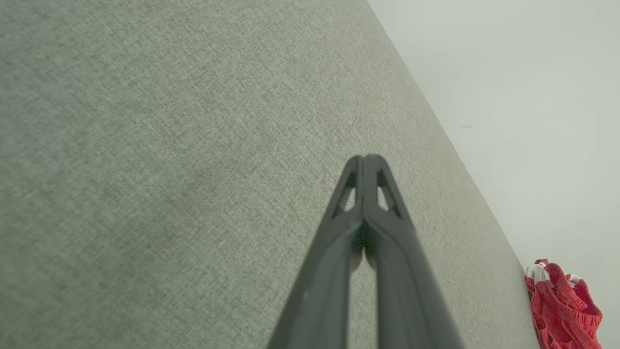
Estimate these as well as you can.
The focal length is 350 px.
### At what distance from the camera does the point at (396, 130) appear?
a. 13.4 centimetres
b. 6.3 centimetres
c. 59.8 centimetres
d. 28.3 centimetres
d

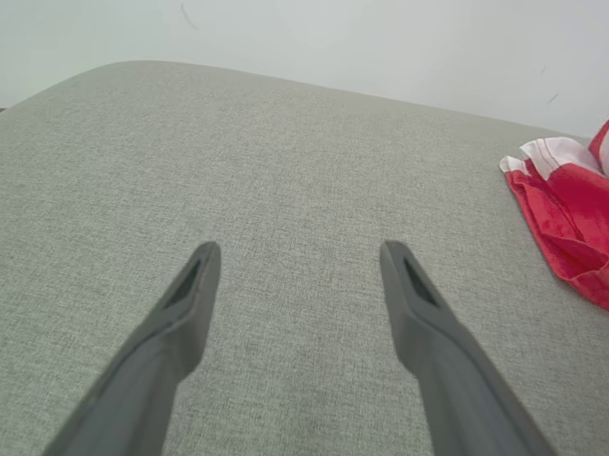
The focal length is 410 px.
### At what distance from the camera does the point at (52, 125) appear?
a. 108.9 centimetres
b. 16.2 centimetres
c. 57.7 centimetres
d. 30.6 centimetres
d

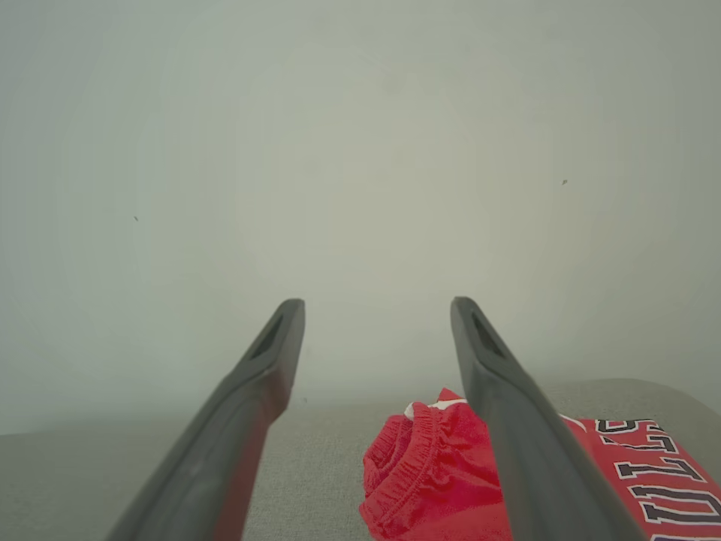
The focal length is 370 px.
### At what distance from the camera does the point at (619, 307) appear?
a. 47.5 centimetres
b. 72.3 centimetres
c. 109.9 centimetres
a

